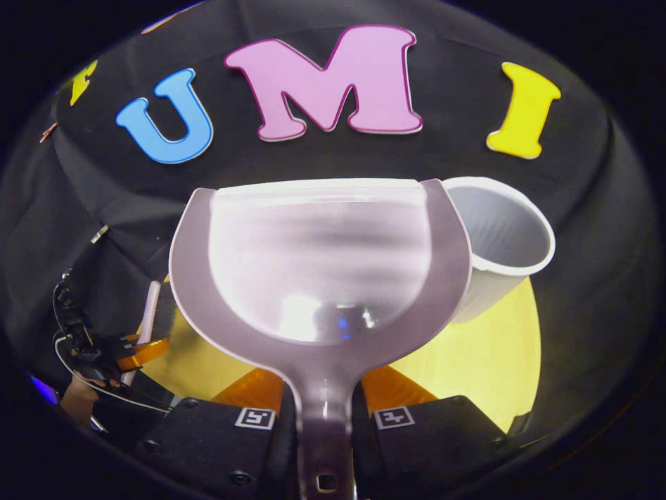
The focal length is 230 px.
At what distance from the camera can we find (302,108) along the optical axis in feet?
1.143

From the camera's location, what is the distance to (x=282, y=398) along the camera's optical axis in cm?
8.1

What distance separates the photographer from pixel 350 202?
166 mm

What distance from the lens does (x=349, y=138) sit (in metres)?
0.407

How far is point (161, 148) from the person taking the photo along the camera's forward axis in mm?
377

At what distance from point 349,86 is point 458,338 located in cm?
60.3

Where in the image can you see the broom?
(150, 305)

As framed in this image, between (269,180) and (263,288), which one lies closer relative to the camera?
(263,288)

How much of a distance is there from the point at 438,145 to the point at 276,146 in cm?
33.9

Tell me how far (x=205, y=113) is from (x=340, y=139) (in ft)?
0.975

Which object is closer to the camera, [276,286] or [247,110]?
[276,286]

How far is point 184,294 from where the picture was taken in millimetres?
113

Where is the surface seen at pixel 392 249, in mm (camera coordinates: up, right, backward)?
(0, 43, -158)

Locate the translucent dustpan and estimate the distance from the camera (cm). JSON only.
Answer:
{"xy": [321, 264], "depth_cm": 15.6}

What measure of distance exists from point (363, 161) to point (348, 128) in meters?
0.088

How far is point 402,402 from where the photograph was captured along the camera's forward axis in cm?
7.5

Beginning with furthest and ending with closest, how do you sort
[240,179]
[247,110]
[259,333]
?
1. [240,179]
2. [247,110]
3. [259,333]

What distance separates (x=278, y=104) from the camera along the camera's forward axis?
1.105ft

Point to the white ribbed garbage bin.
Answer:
[504, 235]

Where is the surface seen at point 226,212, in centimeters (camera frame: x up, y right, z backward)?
(3.5, -8.7, -16.6)
